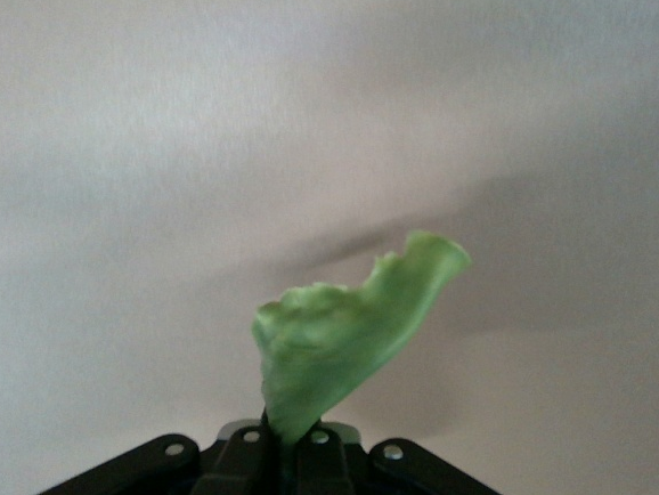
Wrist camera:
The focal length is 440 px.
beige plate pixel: can't see any beige plate
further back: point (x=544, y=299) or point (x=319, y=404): point (x=544, y=299)
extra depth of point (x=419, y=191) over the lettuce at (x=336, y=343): 5.5 cm
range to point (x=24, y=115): 17.9 cm
